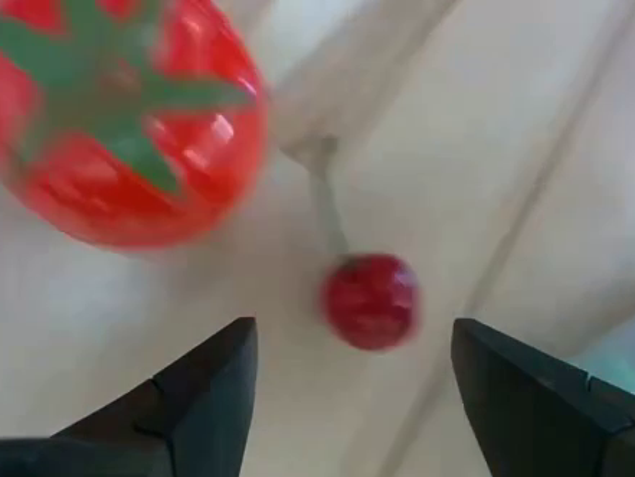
Suppose a leash fixed at the camera lets a toy go as far as the small red cherry located at (369, 301) at most. Could the toy get to the red tomato located at (113, 118)?
yes
A bar sliding in from the right side of the image would reach which one last, the small red cherry located at (369, 301) or the red tomato located at (113, 118)?
the red tomato
Does a band rising from the image's bottom edge touch the small red cherry located at (369, 301) before it touches the red tomato located at (113, 118)?
yes
If two balls were rolled at equal speed straight from the camera, one to the small red cherry located at (369, 301) and one to the red tomato located at (113, 118), which object would be hit first, the red tomato located at (113, 118) or the small red cherry located at (369, 301)?
the red tomato
To set a sponge in the same half of the image as the red tomato located at (113, 118), should the robot put it in the right or left half?
left
If you swept your eyes up from the bottom edge of the picture, which of the small red cherry located at (369, 301) or the red tomato located at (113, 118) would you come to first?
the small red cherry
